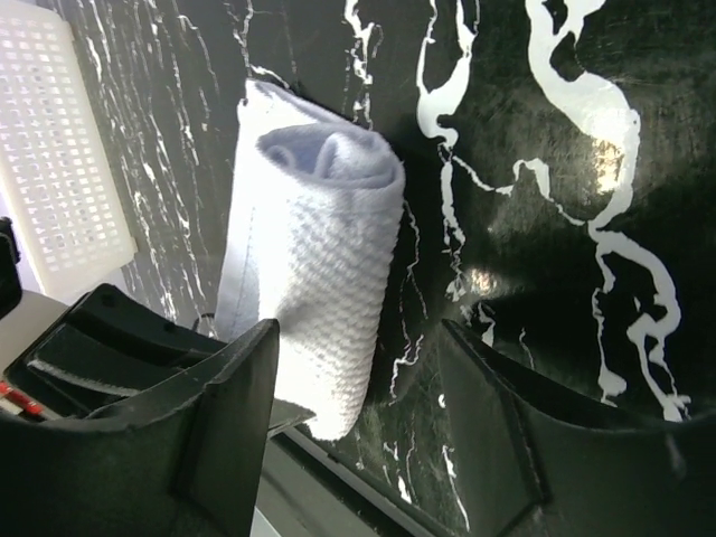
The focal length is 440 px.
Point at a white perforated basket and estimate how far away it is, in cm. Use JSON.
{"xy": [58, 190], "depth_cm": 46.9}
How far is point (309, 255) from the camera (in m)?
0.144
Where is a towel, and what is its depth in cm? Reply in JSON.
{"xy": [317, 196], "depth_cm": 13.1}
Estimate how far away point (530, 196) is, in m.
0.118
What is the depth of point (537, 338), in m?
0.130
